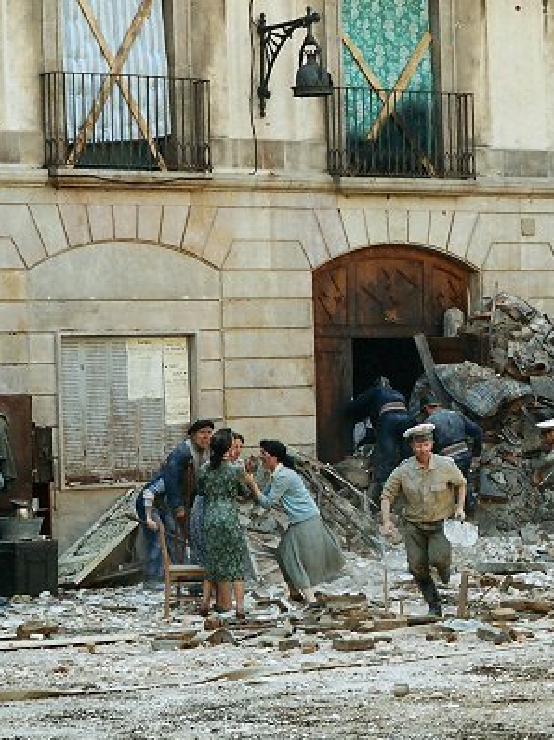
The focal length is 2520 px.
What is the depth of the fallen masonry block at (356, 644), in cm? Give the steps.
Endpoints: (331, 644), (375, 642)
Actual size ≈ 30.8 cm
Size in the image = √((375 − 331)² + (644 − 642)²) = 44 px
Depth = focal length × actual size ÷ size in the image = 2520 × 30.8 ÷ 44 = 1764.0 cm
